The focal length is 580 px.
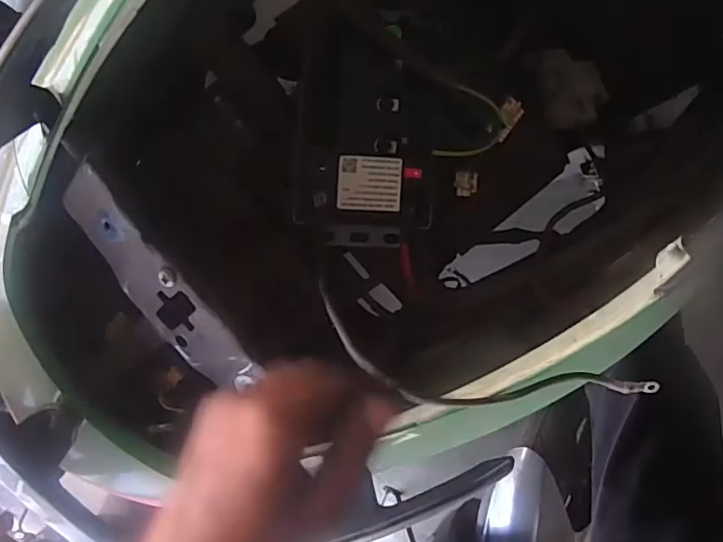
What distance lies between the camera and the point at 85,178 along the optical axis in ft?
1.040

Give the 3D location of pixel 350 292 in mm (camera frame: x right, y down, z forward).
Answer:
(-9, 17, 440)

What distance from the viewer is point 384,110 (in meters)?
0.373

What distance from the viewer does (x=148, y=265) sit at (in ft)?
1.088

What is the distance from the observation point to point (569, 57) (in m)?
0.471

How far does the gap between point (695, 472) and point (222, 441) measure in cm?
48.1

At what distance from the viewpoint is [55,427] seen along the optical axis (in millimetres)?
381

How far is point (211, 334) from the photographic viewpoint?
342 mm

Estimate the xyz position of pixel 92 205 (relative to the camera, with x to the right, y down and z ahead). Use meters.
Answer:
(-0.167, -0.041, 0.325)

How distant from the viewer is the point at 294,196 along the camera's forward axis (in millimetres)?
384

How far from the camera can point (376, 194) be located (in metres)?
0.361

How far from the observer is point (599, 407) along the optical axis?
24.49 inches

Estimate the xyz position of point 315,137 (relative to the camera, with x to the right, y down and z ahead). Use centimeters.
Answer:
(-3.2, -8.8, 37.3)
